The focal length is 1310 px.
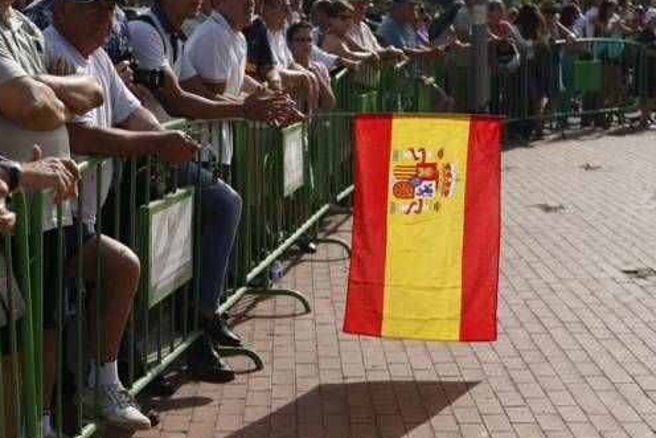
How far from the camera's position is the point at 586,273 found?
8868 mm

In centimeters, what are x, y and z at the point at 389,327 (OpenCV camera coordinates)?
(30, 53, 645)

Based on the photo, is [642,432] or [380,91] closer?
[642,432]

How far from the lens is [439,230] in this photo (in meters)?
6.45

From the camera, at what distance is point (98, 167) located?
15.7 ft

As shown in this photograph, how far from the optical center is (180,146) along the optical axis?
17.3 ft

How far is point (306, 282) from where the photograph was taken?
28.4ft

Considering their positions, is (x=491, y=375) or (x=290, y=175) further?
(x=290, y=175)

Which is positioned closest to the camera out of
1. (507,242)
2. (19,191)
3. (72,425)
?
(19,191)

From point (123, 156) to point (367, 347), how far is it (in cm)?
236

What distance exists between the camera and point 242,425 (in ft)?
18.4

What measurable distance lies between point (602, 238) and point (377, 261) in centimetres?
418

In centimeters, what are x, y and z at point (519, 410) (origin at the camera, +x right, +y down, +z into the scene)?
(84, 84, 579)

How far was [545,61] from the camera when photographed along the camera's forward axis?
58.8 ft

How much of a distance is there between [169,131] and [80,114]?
0.52m

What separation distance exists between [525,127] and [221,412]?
12759 mm

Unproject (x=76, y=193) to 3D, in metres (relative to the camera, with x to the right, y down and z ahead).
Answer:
(-0.82, -0.08, 4.25)

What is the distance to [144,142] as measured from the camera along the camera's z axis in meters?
5.09

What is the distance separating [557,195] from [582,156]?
135 inches

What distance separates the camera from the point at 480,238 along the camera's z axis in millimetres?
6437

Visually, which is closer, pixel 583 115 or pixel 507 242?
pixel 507 242

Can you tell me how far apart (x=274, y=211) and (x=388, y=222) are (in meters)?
1.55

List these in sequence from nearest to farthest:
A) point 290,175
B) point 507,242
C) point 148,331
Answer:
point 148,331 → point 290,175 → point 507,242
